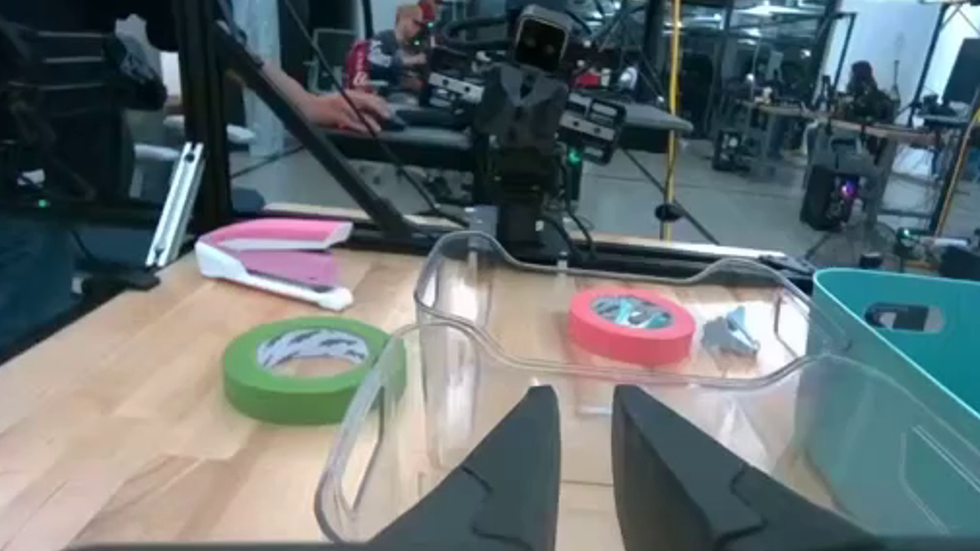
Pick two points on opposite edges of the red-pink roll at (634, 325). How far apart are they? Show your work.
Real span ≈ 11.0 cm
Edges: (571, 310), (692, 340)
Span in the image = √((692 - 571)² + (340 - 310)²) = 125 px
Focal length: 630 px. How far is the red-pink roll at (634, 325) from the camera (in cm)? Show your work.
Depth = focal length · real span / span in the image = 630 · 11.0 / 125 = 55.4 cm
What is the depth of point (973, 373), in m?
0.457
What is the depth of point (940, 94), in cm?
375.5
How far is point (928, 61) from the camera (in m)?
4.320
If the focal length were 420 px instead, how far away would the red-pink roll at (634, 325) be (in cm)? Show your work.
Depth = focal length · real span / span in the image = 420 · 11.0 / 125 = 37.0 cm
